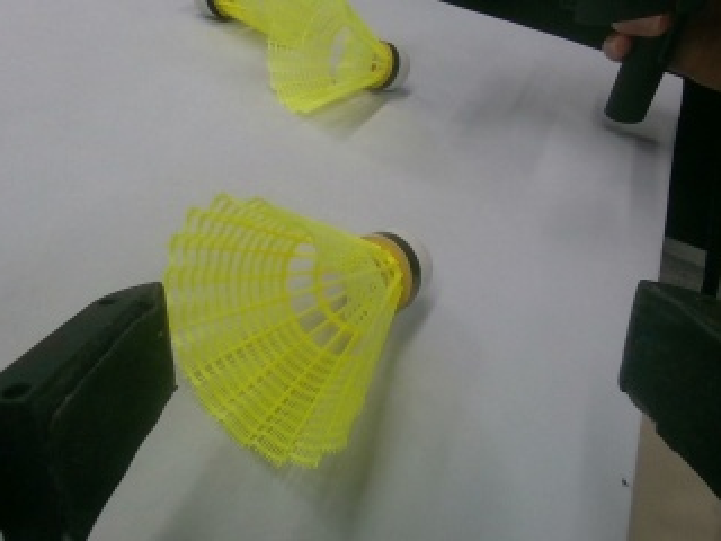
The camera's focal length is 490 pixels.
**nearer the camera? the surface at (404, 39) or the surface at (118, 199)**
the surface at (118, 199)

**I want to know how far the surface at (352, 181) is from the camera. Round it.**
approximately 0.23 m

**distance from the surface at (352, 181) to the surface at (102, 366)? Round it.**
approximately 0.17 m

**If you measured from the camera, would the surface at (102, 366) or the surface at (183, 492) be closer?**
the surface at (102, 366)

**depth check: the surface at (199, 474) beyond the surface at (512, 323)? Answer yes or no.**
no

